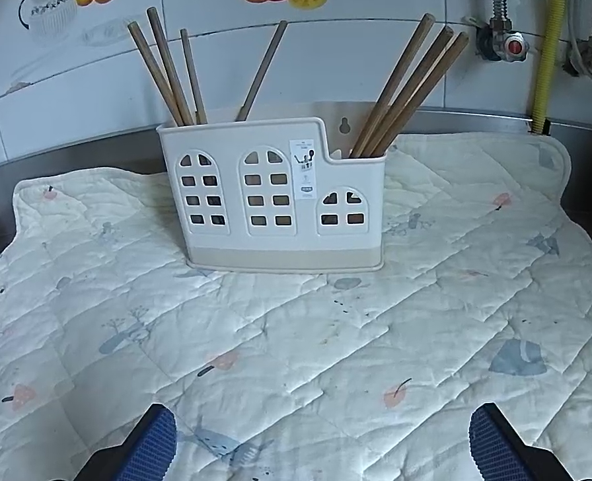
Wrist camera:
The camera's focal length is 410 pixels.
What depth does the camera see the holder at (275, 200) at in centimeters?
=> 34.5 cm
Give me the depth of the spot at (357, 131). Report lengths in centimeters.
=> 36.1 cm
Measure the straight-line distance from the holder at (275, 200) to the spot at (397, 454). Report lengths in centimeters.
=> 22.3 cm
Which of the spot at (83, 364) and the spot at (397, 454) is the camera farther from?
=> the spot at (83, 364)
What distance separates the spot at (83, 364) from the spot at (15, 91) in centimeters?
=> 46.9 cm
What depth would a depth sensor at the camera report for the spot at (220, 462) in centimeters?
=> 21.2 cm
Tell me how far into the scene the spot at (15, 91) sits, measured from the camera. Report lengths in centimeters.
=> 48.9 cm
